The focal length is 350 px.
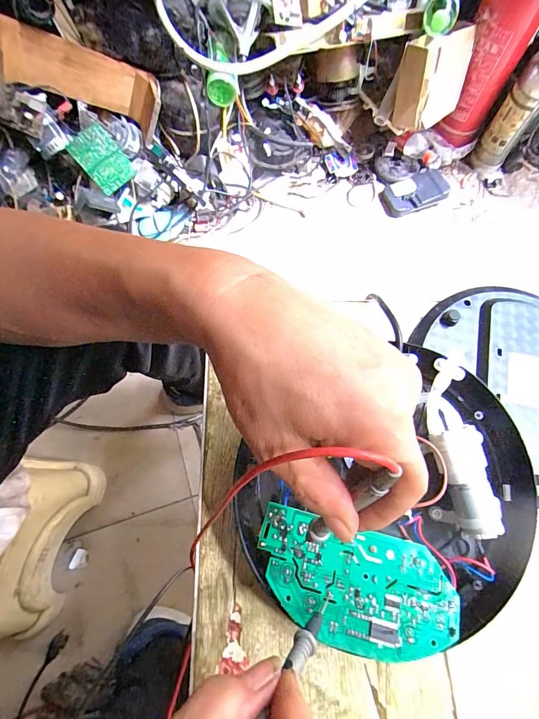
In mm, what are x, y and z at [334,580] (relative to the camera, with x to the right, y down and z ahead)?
(47, 156, 246)

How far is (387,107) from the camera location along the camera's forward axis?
883 millimetres

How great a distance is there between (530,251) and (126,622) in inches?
53.43

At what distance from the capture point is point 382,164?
1003 millimetres

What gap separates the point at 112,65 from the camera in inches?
31.59

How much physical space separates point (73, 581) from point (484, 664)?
2.340 ft

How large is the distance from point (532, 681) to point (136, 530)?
66.7cm

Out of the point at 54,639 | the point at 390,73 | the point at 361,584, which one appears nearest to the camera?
the point at 361,584

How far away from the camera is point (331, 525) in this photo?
0.173m

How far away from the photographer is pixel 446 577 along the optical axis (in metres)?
0.243

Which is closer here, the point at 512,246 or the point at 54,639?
the point at 54,639

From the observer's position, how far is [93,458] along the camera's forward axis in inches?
30.55

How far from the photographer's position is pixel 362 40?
0.791 meters

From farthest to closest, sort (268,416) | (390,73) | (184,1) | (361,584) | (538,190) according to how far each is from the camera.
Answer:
1. (538,190)
2. (390,73)
3. (184,1)
4. (361,584)
5. (268,416)

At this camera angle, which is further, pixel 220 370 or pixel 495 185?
pixel 495 185

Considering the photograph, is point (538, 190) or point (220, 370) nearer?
point (220, 370)

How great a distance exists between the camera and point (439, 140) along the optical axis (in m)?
0.981

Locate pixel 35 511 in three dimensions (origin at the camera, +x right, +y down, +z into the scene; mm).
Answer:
(-366, 241, 588)

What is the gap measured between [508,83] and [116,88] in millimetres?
949

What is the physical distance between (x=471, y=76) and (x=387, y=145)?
23.5 cm

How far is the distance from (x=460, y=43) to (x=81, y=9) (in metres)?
0.826

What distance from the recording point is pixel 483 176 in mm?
996

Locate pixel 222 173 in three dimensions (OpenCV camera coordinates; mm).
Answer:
(-120, -503, 958)
